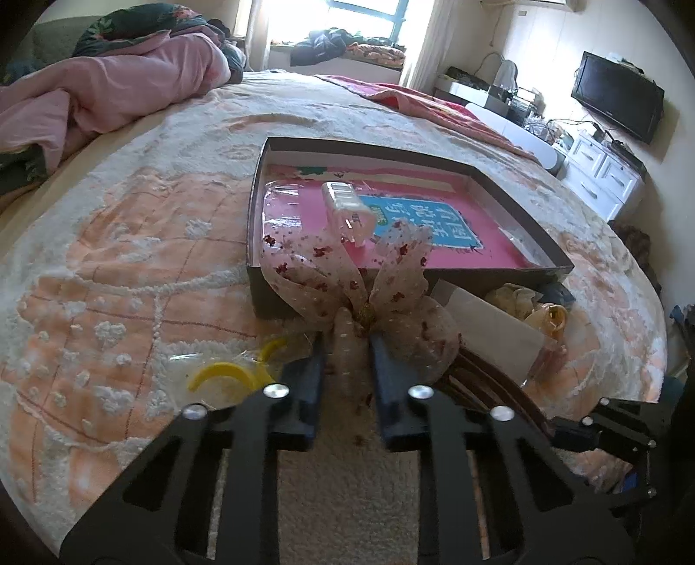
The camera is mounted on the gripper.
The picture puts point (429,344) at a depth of 110 mm.
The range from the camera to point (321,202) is 249 mm.
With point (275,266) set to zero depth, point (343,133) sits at 326 mm.
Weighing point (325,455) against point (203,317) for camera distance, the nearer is point (325,455).
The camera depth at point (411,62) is 2045 mm.
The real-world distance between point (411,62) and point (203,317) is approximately 3025 mm.
